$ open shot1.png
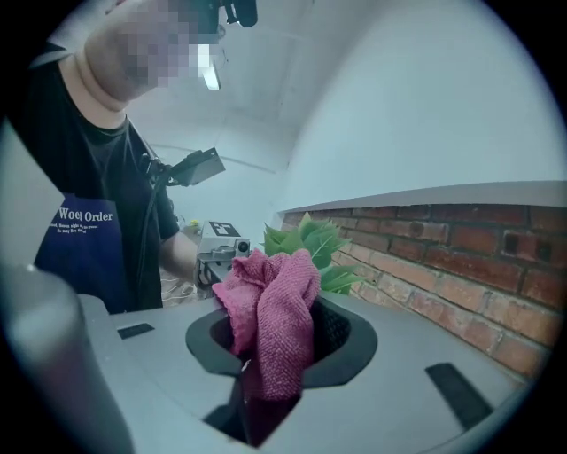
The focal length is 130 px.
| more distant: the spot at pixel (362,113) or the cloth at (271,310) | the spot at pixel (362,113) |
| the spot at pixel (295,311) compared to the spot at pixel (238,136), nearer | the spot at pixel (295,311) |
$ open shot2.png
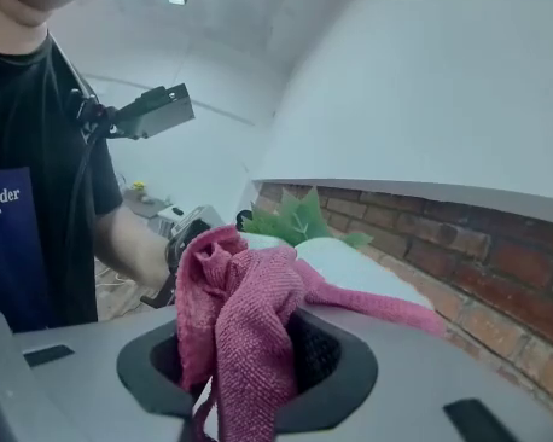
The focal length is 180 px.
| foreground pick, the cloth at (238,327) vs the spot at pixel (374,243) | the cloth at (238,327) |
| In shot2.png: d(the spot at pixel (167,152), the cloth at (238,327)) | 2654 mm |
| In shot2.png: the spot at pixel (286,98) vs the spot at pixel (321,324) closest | the spot at pixel (321,324) |
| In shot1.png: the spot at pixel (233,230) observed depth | 257 mm |
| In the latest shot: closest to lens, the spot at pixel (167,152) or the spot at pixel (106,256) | the spot at pixel (106,256) |
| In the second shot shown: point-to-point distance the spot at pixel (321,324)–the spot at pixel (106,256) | 365 mm |
